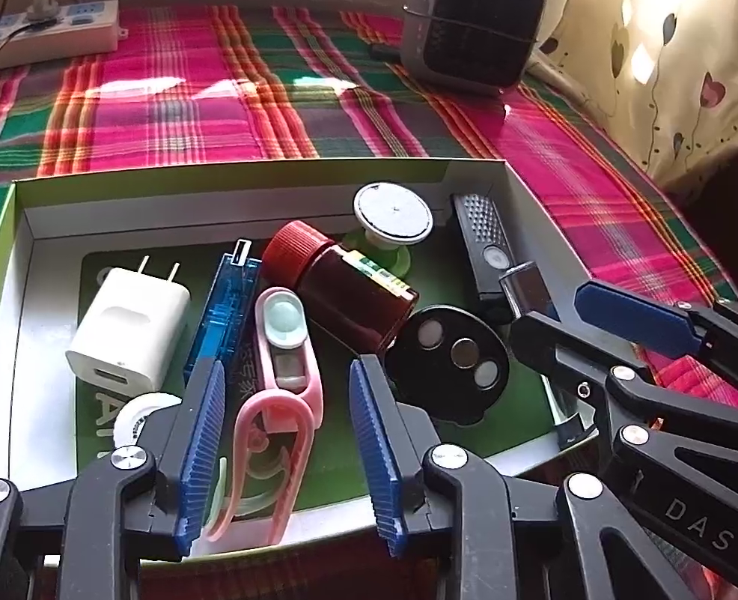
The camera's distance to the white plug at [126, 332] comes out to 0.136 metres.
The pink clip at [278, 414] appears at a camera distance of 0.124 metres.
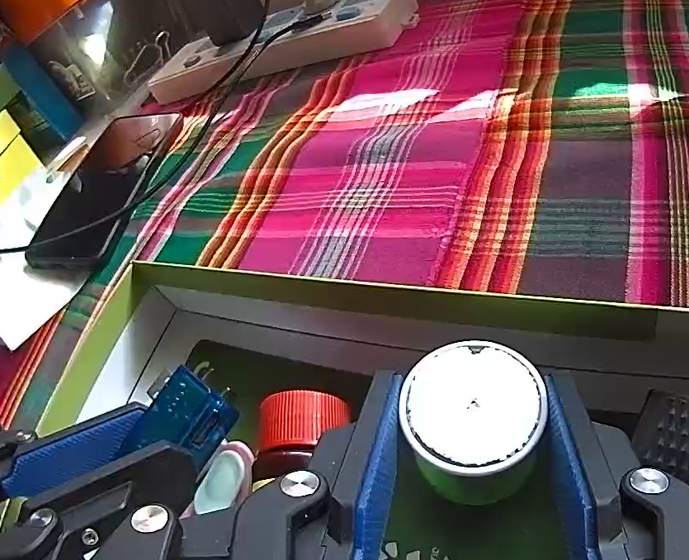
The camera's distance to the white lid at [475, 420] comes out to 0.107 metres.
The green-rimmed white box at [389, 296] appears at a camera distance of 0.142 metres.
